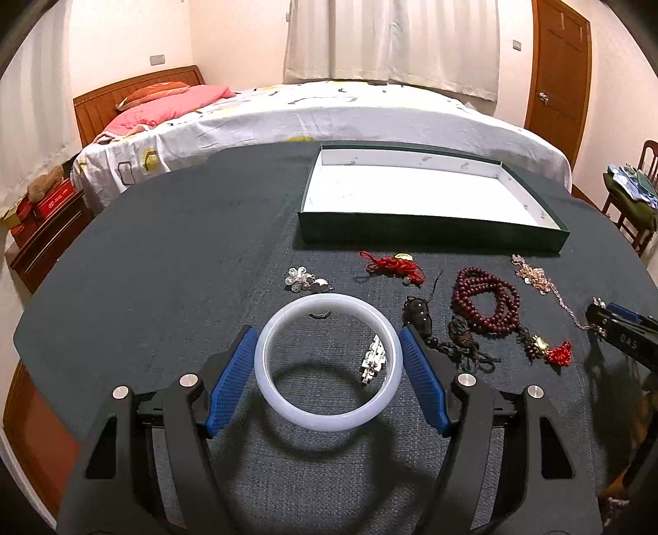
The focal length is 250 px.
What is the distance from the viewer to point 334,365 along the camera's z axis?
0.160 meters

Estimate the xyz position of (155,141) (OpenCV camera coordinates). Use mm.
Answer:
(-599, -425, 642)

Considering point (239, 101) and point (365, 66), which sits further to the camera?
point (365, 66)

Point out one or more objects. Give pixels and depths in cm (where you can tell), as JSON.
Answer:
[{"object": "tray", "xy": [428, 235], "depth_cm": 23.3}, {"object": "beads", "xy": [485, 307], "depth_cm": 18.5}, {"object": "bangle", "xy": [328, 362]}]

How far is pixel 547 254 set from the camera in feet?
0.751

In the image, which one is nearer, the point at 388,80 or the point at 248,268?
the point at 248,268

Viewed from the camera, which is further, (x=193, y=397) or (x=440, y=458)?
(x=440, y=458)

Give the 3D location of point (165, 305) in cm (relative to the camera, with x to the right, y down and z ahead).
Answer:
(-15.1, 3.7, 19.6)

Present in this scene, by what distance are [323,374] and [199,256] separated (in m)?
0.179

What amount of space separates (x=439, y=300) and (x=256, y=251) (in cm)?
17.6

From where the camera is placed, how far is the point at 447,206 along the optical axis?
297 millimetres

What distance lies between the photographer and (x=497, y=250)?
23.6 centimetres

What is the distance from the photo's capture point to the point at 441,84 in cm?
140.4

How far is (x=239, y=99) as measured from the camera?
3.538ft

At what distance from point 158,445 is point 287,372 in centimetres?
11.1

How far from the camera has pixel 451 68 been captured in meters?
1.295

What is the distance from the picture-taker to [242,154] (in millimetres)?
530

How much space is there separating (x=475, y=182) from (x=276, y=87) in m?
1.655
